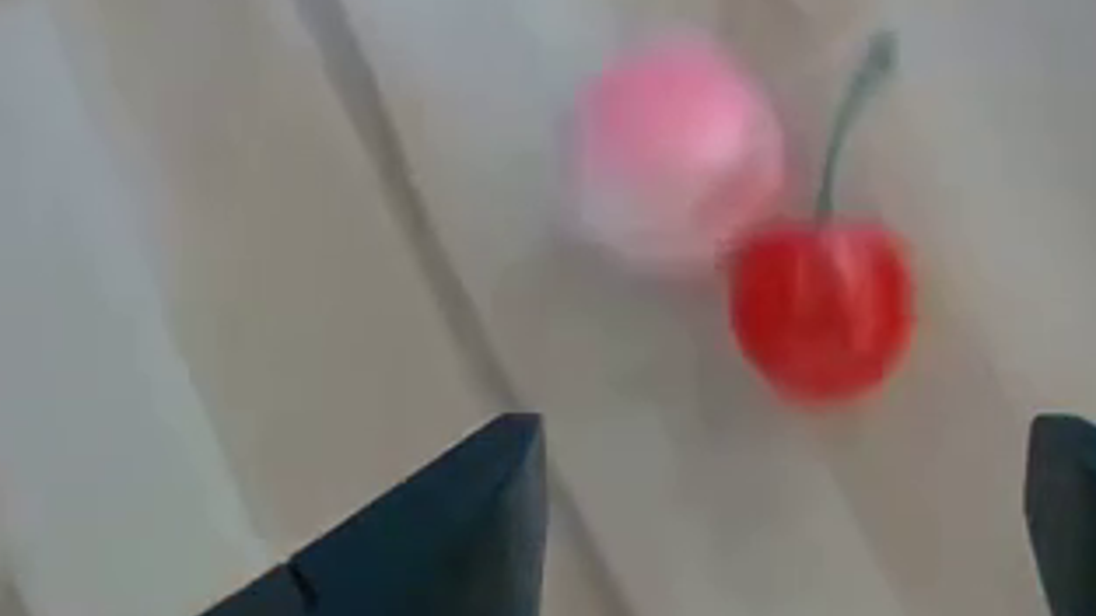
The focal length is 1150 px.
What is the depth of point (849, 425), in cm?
16.7
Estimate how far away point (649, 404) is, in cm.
17.3
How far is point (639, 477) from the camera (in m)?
0.172
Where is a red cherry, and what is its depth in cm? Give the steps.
Pixel: (821, 274)
Opposite edges: (733, 311), (912, 311)
Size in the image = 912 − 733 = 179 px
Real size ≈ 2.5 cm
Depth = focal length × real size / size in the image = 1150 × 2.5 / 179 = 16.1 cm
